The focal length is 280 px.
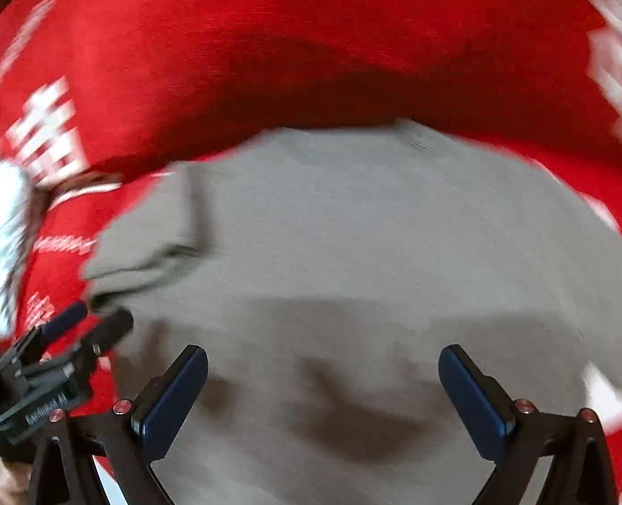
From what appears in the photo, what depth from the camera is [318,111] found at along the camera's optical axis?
26.3cm

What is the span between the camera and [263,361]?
0.177m

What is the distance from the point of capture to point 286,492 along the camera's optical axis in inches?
5.26

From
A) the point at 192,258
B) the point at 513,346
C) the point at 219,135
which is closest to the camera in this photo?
the point at 513,346

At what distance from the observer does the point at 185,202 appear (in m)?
0.269

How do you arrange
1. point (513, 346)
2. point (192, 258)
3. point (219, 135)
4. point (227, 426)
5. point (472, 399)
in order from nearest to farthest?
1. point (472, 399)
2. point (513, 346)
3. point (227, 426)
4. point (192, 258)
5. point (219, 135)

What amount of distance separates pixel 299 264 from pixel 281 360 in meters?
0.069

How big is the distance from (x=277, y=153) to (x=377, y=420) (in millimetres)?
241

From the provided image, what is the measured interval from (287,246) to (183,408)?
14.4cm

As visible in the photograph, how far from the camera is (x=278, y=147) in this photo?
0.857 feet

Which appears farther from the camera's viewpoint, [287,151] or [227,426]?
[287,151]

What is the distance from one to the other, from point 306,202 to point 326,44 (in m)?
0.141

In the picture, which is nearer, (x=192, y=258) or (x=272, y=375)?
(x=272, y=375)

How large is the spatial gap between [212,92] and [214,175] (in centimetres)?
9.3

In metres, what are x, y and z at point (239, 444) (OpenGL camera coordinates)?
(-0.052, -0.135, -0.156)

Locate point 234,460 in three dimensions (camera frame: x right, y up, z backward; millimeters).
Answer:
(-58, -150, -152)

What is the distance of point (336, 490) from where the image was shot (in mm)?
127

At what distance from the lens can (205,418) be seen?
6.68 inches

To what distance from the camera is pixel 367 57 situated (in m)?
0.190

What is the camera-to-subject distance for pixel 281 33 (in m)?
0.177

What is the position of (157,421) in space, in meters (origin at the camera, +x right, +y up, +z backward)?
(-0.048, -0.051, -0.064)

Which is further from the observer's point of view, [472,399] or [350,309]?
[350,309]

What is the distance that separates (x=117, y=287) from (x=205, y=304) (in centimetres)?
13.7
